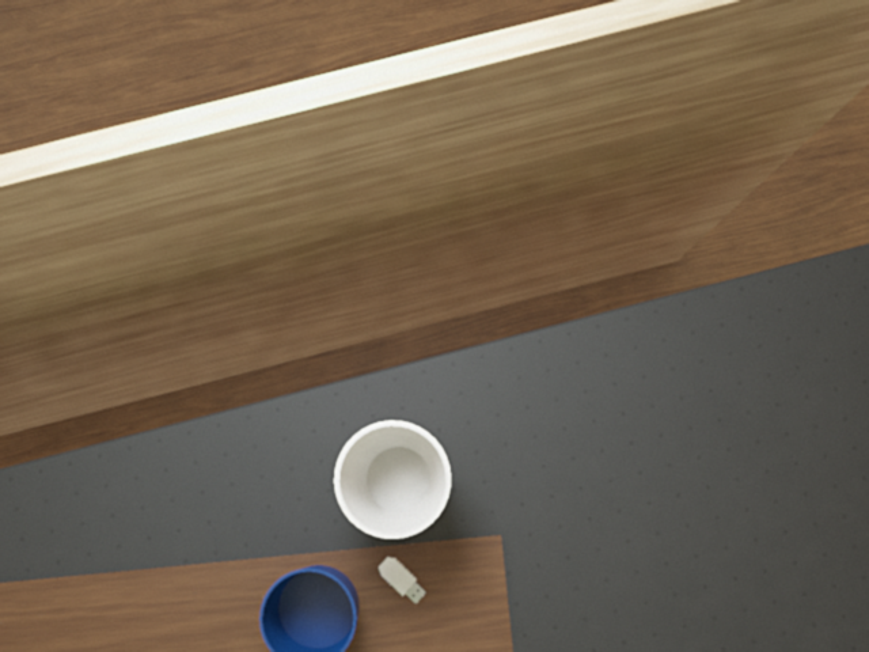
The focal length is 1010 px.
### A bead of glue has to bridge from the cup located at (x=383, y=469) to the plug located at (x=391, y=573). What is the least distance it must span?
roughly 0.032 m

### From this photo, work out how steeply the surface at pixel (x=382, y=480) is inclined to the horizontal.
roughly 0 degrees

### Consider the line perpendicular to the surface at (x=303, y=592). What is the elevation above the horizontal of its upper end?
roughly 90 degrees

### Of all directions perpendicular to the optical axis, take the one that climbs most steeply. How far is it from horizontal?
roughly 9 degrees

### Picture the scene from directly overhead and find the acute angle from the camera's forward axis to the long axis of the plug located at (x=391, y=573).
roughly 44 degrees

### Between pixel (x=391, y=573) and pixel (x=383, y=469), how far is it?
roughly 0.084 m

